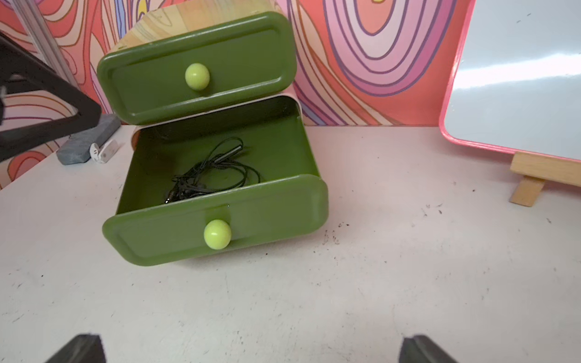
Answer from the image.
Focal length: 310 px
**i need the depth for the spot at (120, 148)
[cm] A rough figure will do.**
65 cm

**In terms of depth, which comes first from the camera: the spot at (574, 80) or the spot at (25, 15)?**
the spot at (574, 80)

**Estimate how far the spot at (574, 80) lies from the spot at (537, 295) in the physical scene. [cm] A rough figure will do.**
20 cm

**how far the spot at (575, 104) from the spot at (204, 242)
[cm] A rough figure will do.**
38 cm

